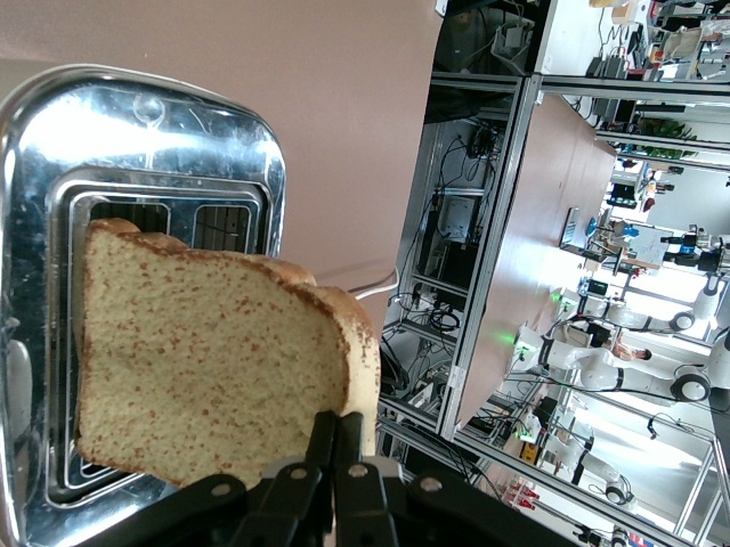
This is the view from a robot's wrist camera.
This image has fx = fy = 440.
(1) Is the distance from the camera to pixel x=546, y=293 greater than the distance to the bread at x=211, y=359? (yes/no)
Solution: Yes
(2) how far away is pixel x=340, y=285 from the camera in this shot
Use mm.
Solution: I'd estimate 672 millimeters.
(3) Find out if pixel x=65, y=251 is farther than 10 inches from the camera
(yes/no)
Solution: No
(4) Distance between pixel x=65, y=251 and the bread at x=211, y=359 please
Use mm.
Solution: Somewhere around 74 millimeters.
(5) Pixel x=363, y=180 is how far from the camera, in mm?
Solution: 641 millimeters.
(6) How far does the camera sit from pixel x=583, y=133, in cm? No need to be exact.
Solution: About 190 centimeters.
